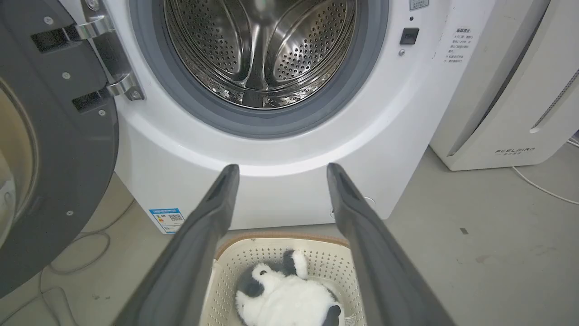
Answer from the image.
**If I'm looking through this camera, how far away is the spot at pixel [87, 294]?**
50.7 cm

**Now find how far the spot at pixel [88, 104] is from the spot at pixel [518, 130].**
101.2 cm

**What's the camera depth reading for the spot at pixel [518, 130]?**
62.6 cm

